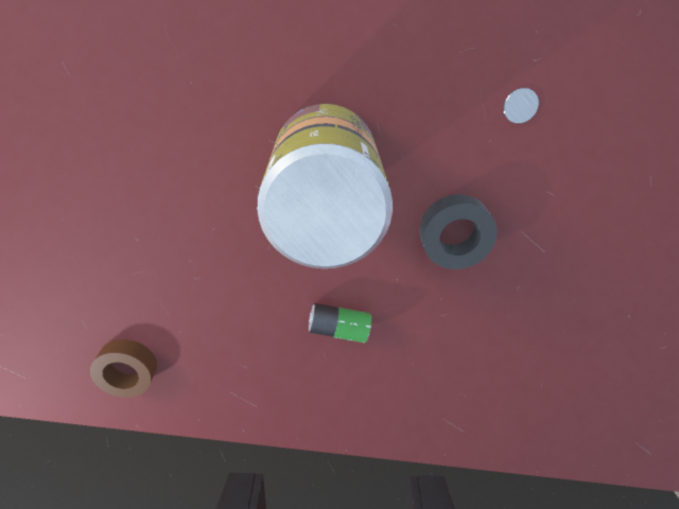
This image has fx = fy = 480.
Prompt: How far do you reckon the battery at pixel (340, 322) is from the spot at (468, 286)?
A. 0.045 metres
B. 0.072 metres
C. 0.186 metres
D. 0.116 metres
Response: D

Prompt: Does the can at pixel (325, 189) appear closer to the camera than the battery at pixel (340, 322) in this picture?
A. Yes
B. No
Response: A

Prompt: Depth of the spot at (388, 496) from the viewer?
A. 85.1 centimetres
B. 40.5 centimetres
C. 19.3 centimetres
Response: A

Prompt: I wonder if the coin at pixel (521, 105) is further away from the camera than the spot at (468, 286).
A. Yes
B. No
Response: B

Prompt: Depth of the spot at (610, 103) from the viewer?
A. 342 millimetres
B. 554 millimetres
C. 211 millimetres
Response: A

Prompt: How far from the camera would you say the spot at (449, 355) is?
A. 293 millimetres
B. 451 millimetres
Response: B

